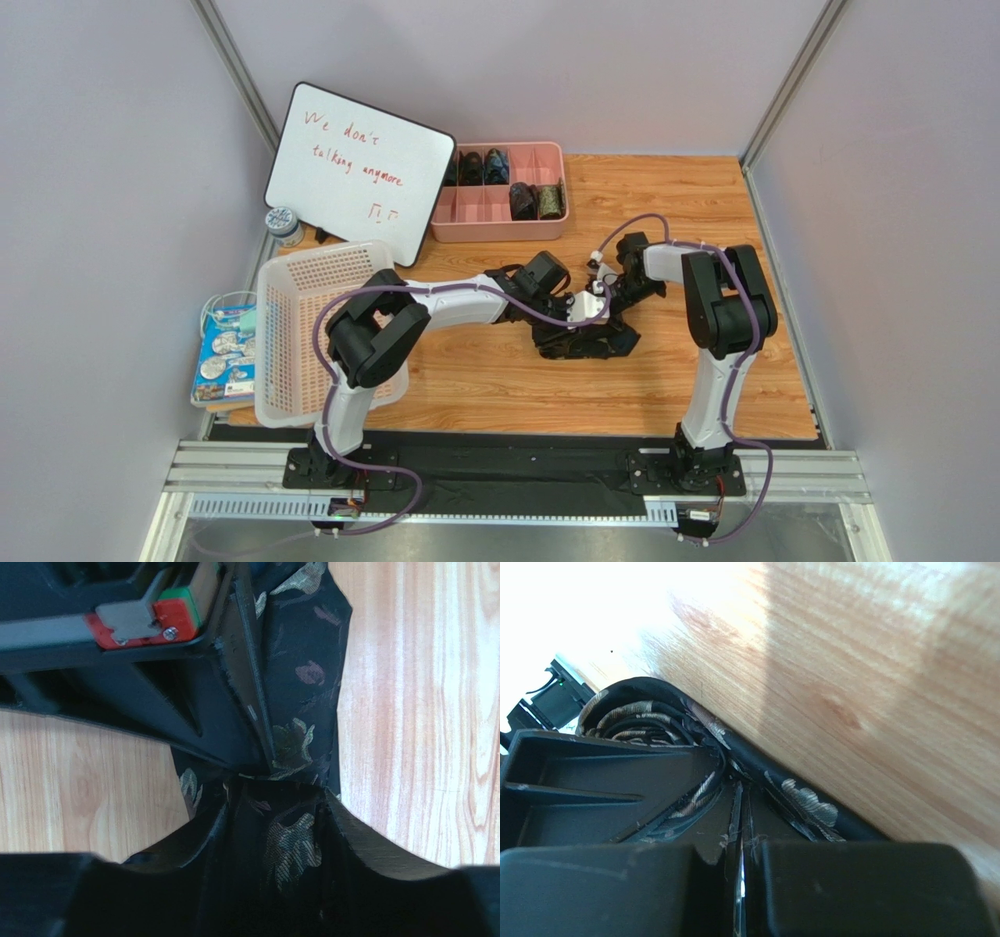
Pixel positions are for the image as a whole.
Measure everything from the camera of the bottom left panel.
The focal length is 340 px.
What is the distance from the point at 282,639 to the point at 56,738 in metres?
0.11

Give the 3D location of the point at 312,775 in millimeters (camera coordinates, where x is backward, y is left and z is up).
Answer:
(-136, -26, -10)

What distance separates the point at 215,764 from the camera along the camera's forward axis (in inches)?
5.67

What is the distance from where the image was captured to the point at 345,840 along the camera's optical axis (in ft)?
0.29

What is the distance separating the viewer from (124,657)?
2.82 inches

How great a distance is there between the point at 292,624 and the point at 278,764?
58 millimetres

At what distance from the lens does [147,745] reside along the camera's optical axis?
0.16 metres

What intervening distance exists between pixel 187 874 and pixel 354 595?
0.444 ft

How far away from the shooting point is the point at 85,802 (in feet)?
0.53

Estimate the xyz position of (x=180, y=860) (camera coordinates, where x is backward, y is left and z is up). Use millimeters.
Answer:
(-75, 15, -24)

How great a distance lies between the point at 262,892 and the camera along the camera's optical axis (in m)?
0.12

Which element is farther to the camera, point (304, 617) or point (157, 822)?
point (157, 822)

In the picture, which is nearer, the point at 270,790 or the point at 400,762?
the point at 270,790

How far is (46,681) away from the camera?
4.00 inches

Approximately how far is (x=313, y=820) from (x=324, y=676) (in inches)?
2.34

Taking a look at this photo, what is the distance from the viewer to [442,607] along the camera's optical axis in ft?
0.47

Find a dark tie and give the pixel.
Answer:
(299, 741)

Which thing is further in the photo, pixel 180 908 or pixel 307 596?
pixel 307 596
